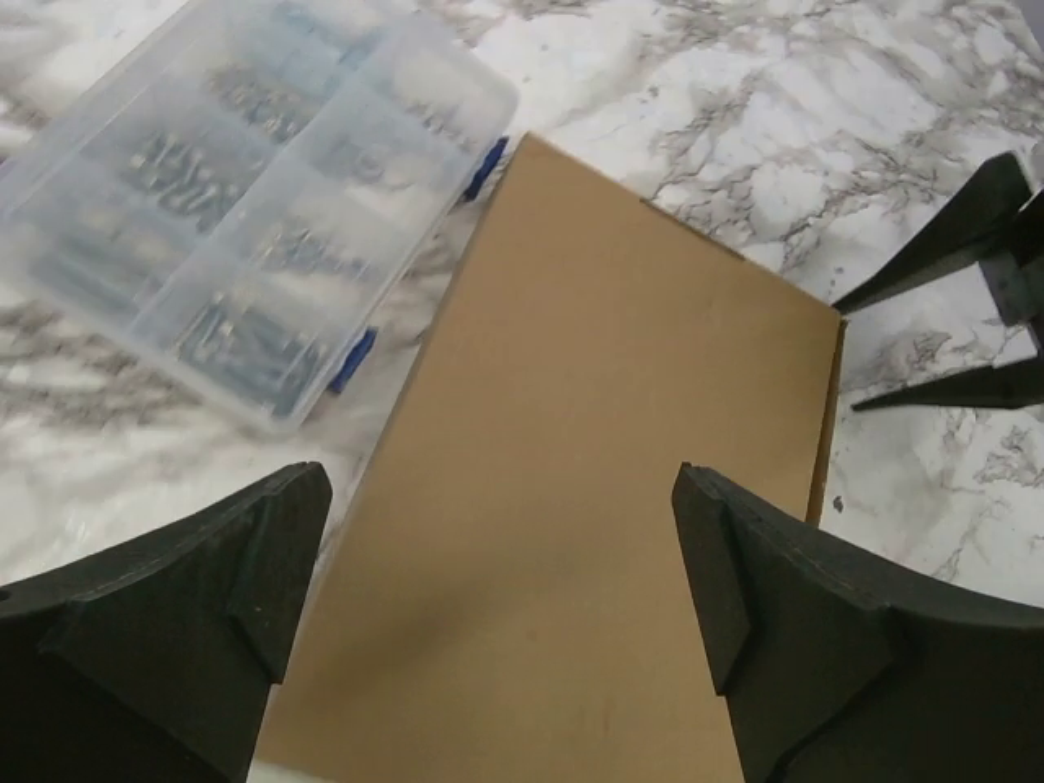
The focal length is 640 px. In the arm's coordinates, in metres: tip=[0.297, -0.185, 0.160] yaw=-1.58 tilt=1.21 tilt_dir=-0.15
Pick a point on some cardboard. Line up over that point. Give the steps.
Cardboard: pixel (501, 632)
Going straight down, the gripper lands at: (425, 521)
Error right in the picture ≈ 0.028 m
Error up in the picture ≈ -0.038 m
Picture right, in the arm's axes = (cos(yaw), sin(yaw)) = (cos(-1.58), sin(-1.58)) = (-0.009, -1.000)
Picture up, in the arm's axes = (-sin(yaw), cos(yaw)) = (1.000, -0.009)
Move = error right × picture right + error up × picture up = 0.028 × (-0.009, -1.000) + (-0.038) × (1.000, -0.009) = (-0.038, -0.028) m
Goal = tip + move = (0.297, -0.185) + (-0.038, -0.028) = (0.259, -0.213) m
Distance to move = √((-0.038)² + (-0.028)²) = 0.047 m
Already lined up (within 0.02 m)? 0.047 ≥ 0.02, so no
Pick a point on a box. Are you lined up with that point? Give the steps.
Box: pixel (225, 204)
Going straight down, the gripper lands at: (425, 521)
Error right in the picture ≈ -0.087 m
Error up in the picture ≈ 0.145 m
Picture right, in the arm's axes = (cos(yaw), sin(yaw)) = (cos(-1.58), sin(-1.58)) = (-0.009, -1.000)
Picture up, in the arm's axes = (-sin(yaw), cos(yaw)) = (1.000, -0.009)
Move = error right × picture right + error up × picture up = -0.087 × (-0.009, -1.000) + 0.145 × (1.000, -0.009) = (0.146, 0.086) m
Goal = tip + move = (0.297, -0.185) + (0.146, 0.086) = (0.443, -0.099) m
Distance to move = √(0.146² + 0.086²) = 0.169 m
Lined up (within 0.02 m)? 0.169 ≥ 0.02, so no
